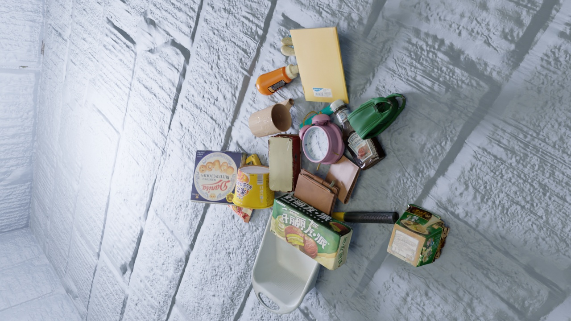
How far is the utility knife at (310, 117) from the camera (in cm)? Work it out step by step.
Edge pixels: (299, 125), (331, 109)
Real size across the view ≈ 10.1 cm
Apparent size = √((331 − 299)² + (125 − 109)²) = 36 px
Focal length ≈ 410 px
Distance from the camera = focal length × real size / apparent size = 410 × 10.1 / 36 = 115.0 cm
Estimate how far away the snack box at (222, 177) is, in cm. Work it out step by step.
Edge pixels: (194, 163), (245, 163)
Real size across the view ≈ 17.4 cm
Apparent size = 245 − 194 = 51 px
Distance from the camera = focal length × real size / apparent size = 410 × 17.4 / 51 = 139.9 cm
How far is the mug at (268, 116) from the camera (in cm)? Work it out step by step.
Edge pixels: (248, 121), (293, 104)
Real size across the view ≈ 14.4 cm
Apparent size = √((293 − 248)² + (121 − 104)²) = 48 px
Distance from the camera = focal length × real size / apparent size = 410 × 14.4 / 48 = 123.0 cm
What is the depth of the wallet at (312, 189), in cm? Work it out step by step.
Edge pixels: (297, 180), (335, 201)
Real size across the view ≈ 12.3 cm
Apparent size = √((335 − 297)² + (201 − 180)²) = 43 px
Distance from the camera = focal length × real size / apparent size = 410 × 12.3 / 43 = 117.3 cm
